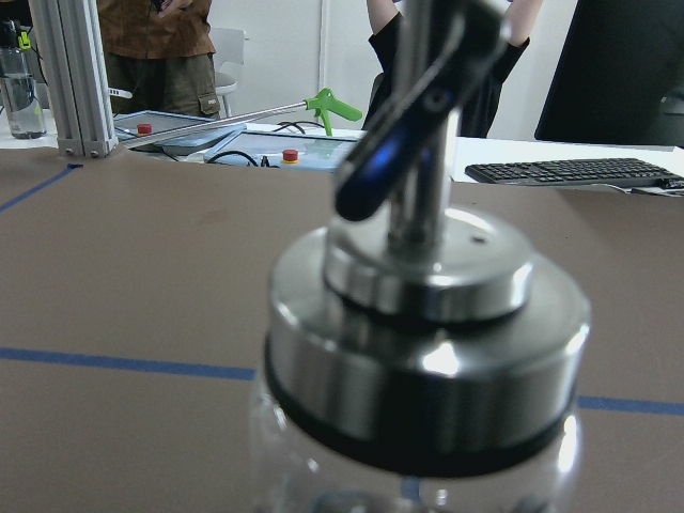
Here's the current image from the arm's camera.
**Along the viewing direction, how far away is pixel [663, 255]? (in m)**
Roughly 0.482 m

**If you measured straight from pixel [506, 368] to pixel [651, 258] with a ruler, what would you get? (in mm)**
Roughly 409 mm

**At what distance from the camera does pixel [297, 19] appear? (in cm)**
Roughly 228.6 cm

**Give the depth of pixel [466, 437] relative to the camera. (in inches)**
Roughly 6.1 in

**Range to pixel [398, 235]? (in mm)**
Roughly 178 mm

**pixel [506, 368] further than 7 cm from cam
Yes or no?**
Yes

